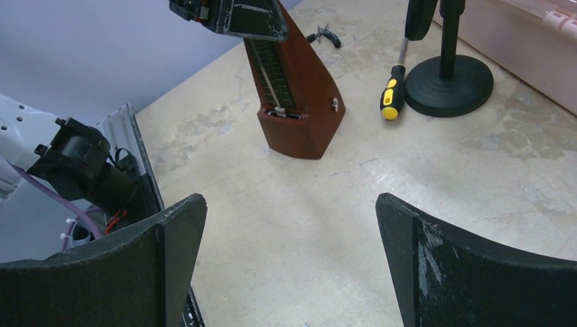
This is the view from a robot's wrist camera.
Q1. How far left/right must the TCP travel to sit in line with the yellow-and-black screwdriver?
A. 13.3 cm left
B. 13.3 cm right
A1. B. 13.3 cm right

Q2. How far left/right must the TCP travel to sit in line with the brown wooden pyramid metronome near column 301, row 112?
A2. 1.1 cm right.

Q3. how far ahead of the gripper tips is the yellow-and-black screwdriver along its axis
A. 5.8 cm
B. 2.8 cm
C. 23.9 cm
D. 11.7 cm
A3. C. 23.9 cm

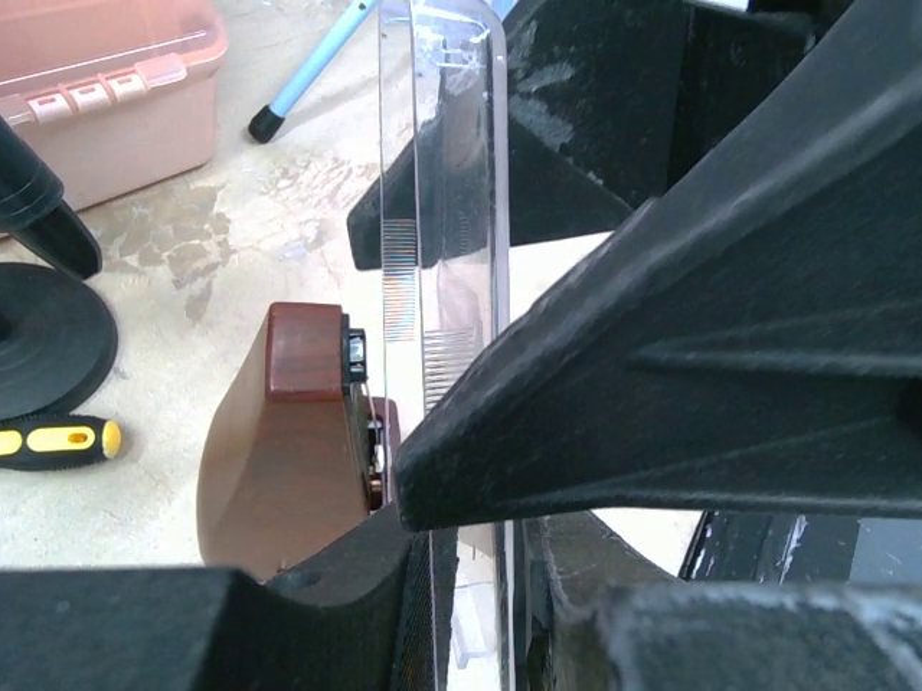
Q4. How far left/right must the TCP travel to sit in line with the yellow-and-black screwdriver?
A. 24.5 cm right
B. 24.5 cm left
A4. B. 24.5 cm left

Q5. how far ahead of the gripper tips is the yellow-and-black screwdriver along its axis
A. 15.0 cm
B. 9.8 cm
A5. B. 9.8 cm

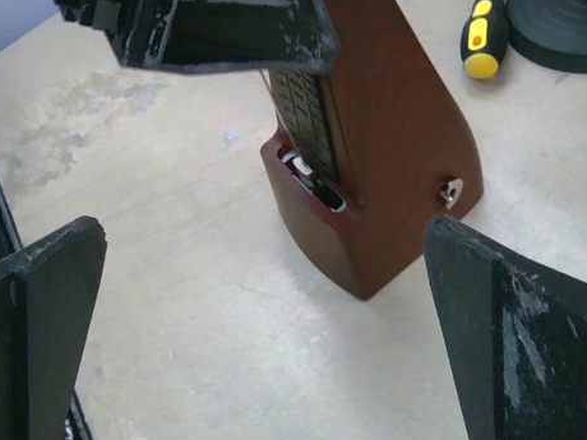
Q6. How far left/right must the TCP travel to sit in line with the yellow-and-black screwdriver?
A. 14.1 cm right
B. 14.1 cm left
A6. A. 14.1 cm right

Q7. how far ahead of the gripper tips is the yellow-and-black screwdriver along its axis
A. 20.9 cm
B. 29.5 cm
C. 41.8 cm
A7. A. 20.9 cm

